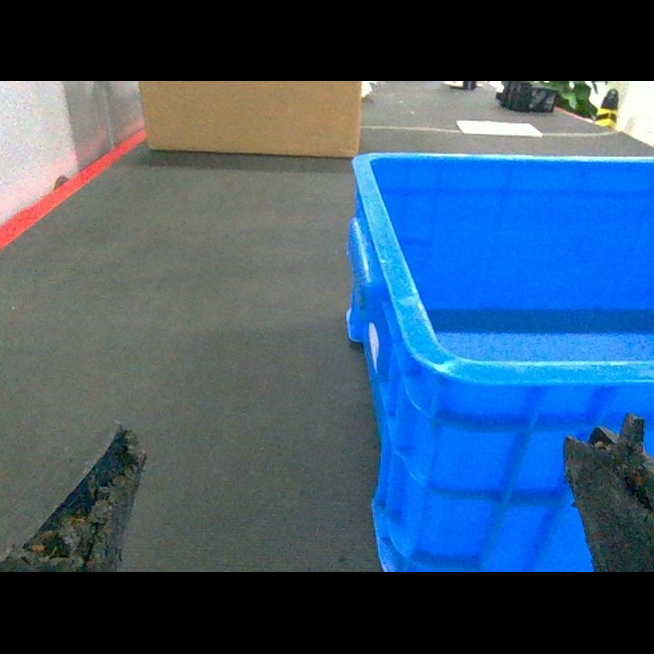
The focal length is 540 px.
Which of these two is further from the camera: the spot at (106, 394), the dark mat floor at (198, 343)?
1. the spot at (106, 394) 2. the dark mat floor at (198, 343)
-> 2
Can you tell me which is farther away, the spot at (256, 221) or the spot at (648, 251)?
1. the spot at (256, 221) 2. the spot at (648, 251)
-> 1
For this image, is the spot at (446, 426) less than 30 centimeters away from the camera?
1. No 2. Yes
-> 2
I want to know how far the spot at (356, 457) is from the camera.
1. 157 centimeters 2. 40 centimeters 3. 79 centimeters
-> 2
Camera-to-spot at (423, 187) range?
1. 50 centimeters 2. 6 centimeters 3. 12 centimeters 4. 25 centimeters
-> 1
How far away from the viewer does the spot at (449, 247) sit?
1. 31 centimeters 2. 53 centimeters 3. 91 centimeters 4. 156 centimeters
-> 2
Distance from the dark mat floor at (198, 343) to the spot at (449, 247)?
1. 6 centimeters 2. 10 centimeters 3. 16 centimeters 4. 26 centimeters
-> 4
